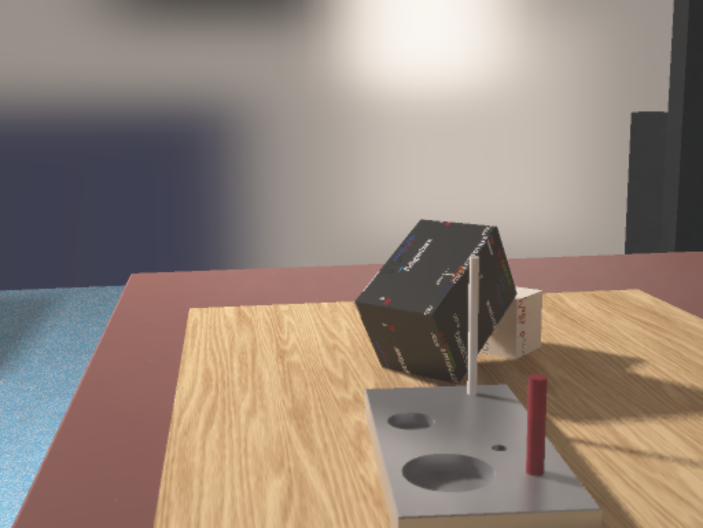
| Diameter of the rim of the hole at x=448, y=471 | 3 centimetres |
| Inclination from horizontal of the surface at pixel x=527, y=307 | 90° |
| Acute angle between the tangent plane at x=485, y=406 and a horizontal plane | 0° |
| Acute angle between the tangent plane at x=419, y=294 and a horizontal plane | 31° |
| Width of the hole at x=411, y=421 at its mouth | 2 centimetres |
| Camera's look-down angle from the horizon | 11° |
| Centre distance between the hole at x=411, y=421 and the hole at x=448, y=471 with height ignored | 5 centimetres |
